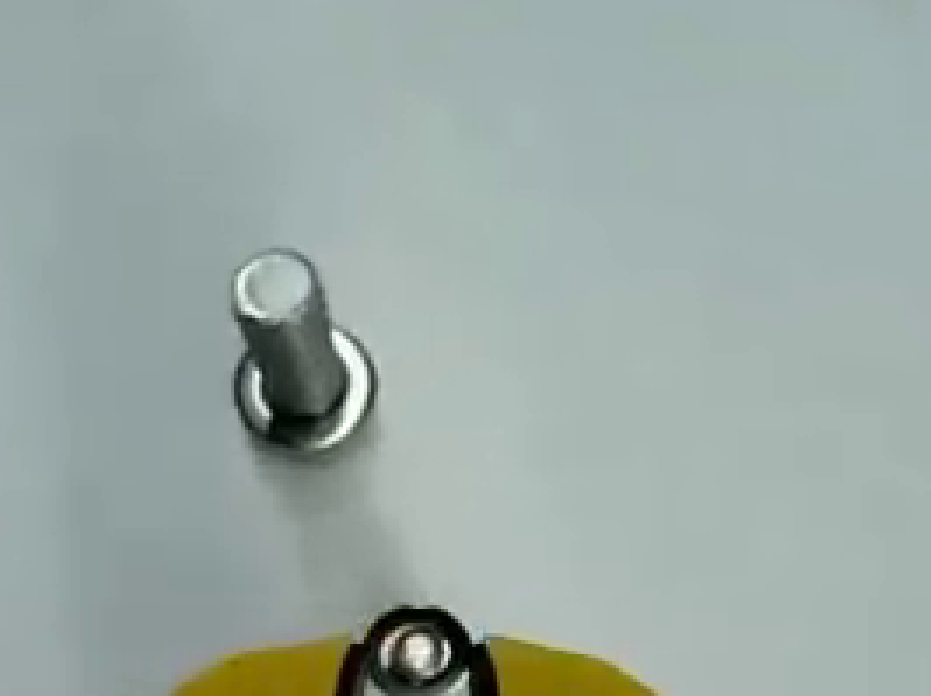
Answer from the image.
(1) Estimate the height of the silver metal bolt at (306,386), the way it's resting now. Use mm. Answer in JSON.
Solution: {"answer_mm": 68}
